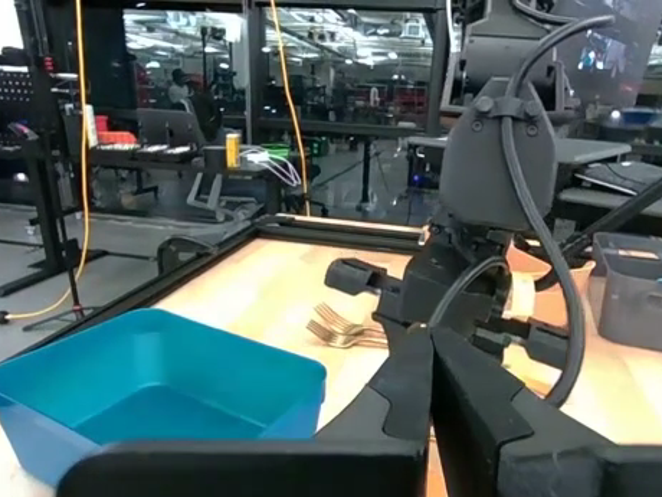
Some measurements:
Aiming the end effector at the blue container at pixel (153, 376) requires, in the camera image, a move down.
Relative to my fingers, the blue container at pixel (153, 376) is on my left.
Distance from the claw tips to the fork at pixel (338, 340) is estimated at 38 cm.
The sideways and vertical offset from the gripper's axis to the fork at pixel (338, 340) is 6 cm to the left and 18 cm down.
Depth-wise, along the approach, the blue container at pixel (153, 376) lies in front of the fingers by 24 cm.
